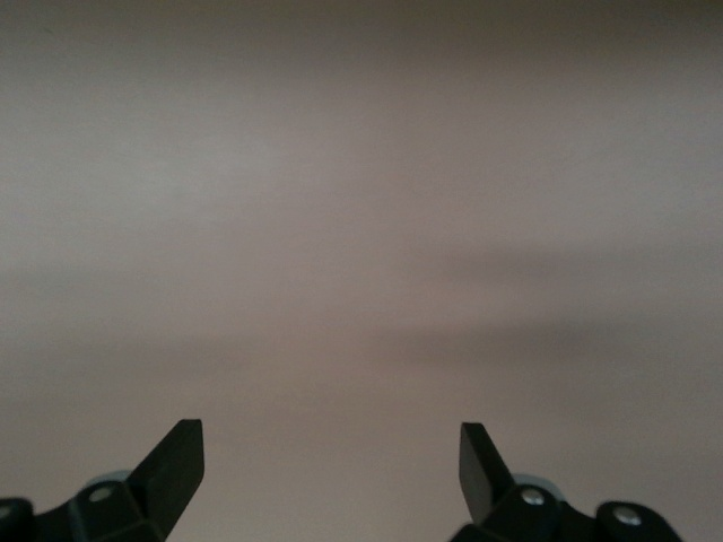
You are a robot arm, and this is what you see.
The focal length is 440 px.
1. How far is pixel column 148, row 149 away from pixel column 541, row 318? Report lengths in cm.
Estimated: 41.8 cm.
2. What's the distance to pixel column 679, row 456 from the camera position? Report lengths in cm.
About 44.4 cm.
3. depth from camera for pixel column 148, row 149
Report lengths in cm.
Maybe 42.2 cm.
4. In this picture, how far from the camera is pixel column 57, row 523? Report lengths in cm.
Looks like 10.1 cm.
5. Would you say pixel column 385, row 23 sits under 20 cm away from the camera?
No.
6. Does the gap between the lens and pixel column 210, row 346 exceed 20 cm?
Yes.
